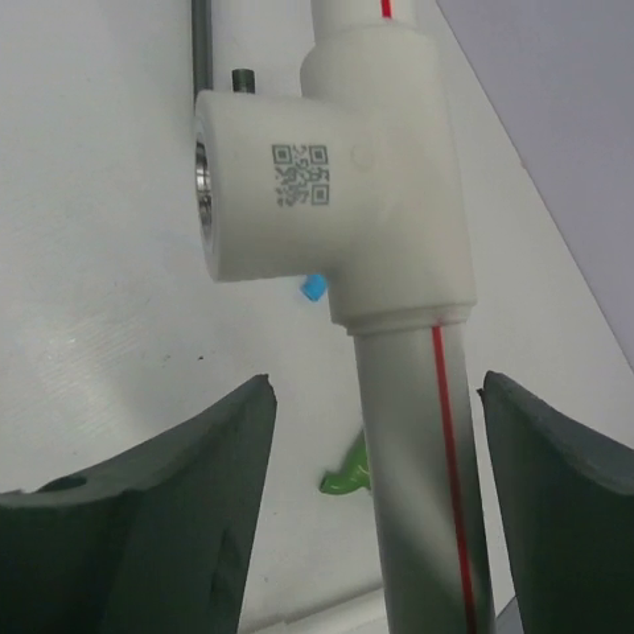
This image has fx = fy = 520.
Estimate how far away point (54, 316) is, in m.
0.412
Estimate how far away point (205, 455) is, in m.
0.091
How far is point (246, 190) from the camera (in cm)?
8.4
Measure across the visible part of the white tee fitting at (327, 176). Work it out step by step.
Actual span ~ 5.7 cm
Edges: (310, 51), (348, 329)
Span in pixels = sqrt((348 - 310)**2 + (329 - 51)**2) = 281 px
